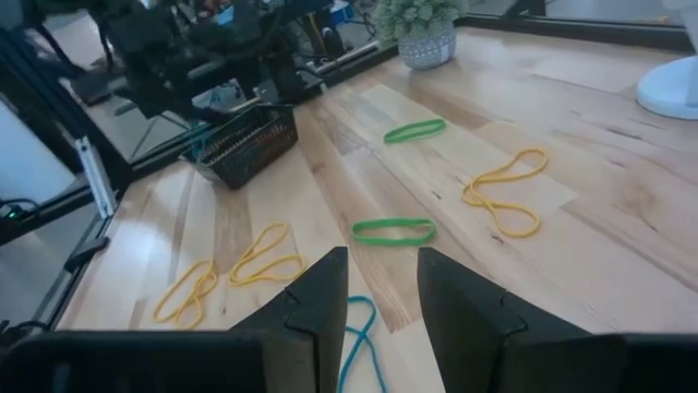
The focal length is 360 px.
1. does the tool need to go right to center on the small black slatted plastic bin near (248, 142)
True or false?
false
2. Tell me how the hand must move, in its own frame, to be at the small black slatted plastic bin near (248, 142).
15.0 cm left, 4.0 cm down, 37.5 cm forward
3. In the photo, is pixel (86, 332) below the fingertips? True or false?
true
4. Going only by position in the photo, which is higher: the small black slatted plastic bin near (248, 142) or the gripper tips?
the small black slatted plastic bin near (248, 142)
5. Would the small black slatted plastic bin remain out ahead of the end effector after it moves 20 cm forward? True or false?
true
